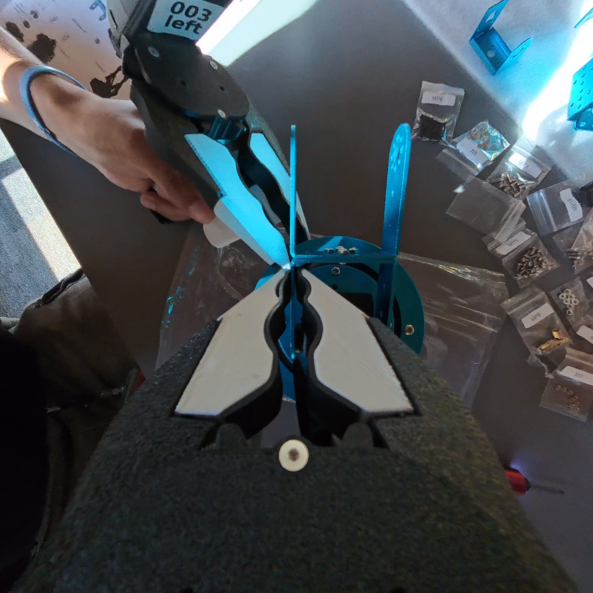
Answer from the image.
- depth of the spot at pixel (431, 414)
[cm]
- About 6 centimeters.
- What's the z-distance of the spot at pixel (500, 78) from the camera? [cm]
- The camera is 24 centimeters from the spot at pixel (500, 78).
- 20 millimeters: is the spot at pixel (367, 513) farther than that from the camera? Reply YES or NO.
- YES.
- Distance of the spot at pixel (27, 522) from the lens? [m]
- Estimated at 0.32 meters.
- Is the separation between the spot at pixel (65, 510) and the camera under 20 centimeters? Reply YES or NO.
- NO.
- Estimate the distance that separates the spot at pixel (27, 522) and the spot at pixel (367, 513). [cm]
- Roughly 52 centimeters.
